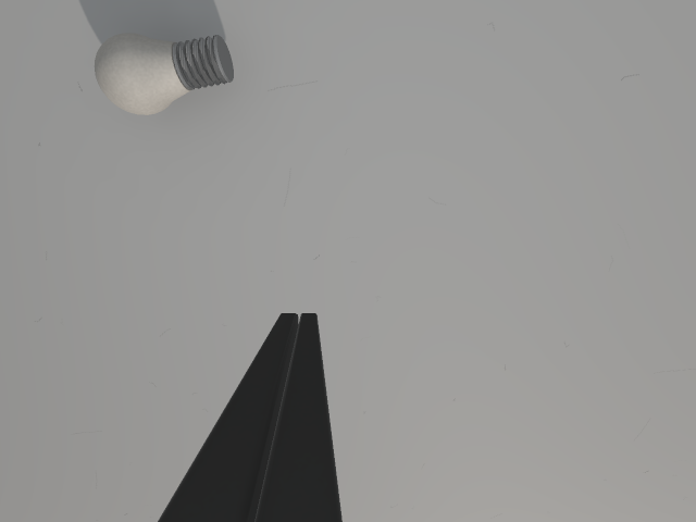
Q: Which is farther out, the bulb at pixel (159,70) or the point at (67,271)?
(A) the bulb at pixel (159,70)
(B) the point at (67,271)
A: B
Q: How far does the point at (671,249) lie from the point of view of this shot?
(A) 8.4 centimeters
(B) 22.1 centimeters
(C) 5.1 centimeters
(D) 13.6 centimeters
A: D
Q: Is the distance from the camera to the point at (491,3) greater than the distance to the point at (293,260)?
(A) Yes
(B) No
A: B
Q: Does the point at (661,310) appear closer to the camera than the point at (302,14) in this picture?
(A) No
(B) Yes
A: A
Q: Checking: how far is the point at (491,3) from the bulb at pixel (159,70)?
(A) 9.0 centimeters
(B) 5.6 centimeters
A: A
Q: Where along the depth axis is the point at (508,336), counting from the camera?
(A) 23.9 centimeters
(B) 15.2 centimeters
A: B
